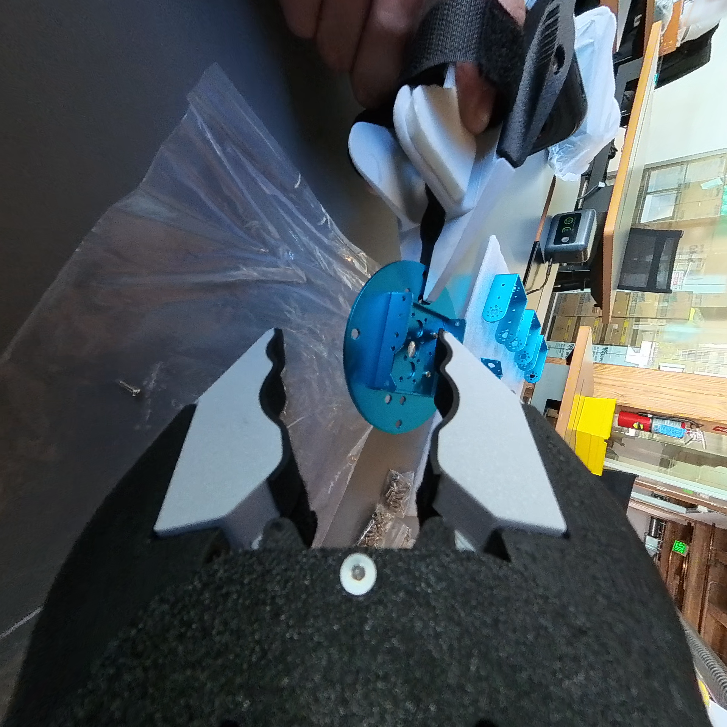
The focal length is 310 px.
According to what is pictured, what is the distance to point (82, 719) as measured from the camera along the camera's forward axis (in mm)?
37

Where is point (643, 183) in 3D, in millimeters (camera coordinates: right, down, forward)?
(3703, -2378, 4029)

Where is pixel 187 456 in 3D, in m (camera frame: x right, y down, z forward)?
(-0.043, 0.023, 0.074)

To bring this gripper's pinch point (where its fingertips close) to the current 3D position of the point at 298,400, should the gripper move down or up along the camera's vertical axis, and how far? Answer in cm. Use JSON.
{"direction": "down", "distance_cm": 3.7}

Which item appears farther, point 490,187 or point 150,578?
point 490,187

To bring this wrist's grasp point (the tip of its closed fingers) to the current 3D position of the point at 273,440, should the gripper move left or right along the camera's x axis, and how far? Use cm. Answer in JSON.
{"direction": "left", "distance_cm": 2.2}

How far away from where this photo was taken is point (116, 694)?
0.038m

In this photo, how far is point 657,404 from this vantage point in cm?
193.3

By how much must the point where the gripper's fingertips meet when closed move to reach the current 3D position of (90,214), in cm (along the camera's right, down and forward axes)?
(-9.0, -3.4, -5.1)

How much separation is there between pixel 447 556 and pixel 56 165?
0.150 m

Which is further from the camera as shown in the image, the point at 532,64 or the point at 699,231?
the point at 699,231

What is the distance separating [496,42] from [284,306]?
0.437 ft

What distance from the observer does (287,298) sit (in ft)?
0.533

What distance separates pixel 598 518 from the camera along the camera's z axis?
61 mm

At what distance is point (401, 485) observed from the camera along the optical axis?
0.269 metres

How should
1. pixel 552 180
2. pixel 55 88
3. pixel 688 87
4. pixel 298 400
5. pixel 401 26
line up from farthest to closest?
1. pixel 688 87
2. pixel 552 180
3. pixel 298 400
4. pixel 401 26
5. pixel 55 88

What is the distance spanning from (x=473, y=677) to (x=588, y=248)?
61.5cm

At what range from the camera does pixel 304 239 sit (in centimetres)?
16.5

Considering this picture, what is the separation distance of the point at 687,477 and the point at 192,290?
586.8cm

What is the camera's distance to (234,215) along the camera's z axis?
13.6cm

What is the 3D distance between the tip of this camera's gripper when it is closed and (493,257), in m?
0.266

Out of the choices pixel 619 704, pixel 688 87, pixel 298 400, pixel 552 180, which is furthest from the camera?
pixel 688 87

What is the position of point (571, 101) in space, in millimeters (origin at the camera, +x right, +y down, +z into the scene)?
(124, -157, 182)

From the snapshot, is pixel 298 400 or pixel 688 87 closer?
pixel 298 400

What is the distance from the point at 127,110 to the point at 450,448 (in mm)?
152

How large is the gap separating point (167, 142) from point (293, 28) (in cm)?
7.0

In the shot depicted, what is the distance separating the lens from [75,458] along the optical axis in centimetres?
10.8
